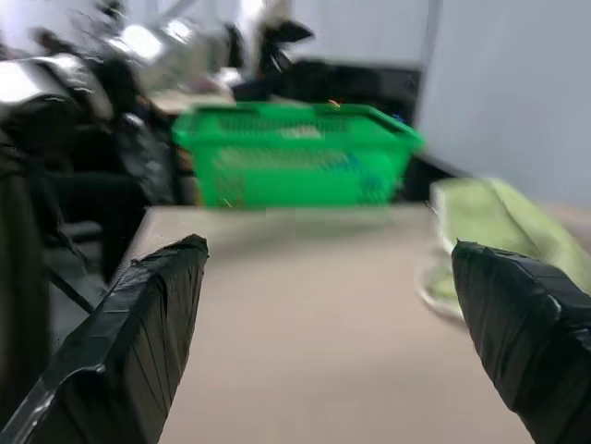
Need depth of the cloth at pixel x=498, y=222 from the camera.
(A) 20 centimetres (B) 40 centimetres (C) 10 centimetres

(B)

Distance, the spot at pixel x=180, y=283 to the cloth at pixel x=498, y=222?
(A) 21 centimetres (B) 40 centimetres

(B)

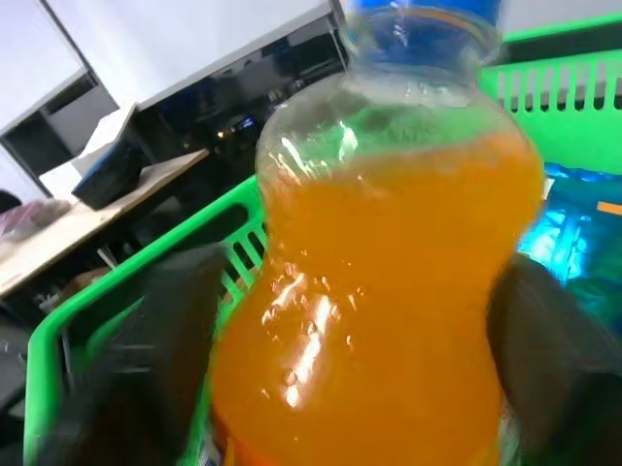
Need depth of the spot at pixel x=265, y=399 from the camera.
(A) 8 centimetres (B) 4 centimetres

(A)

Distance, the spot at pixel x=343, y=312 to the orange-drink bottle at pixel x=380, y=291? Measure in cm. Roughly is fine.

1 centimetre

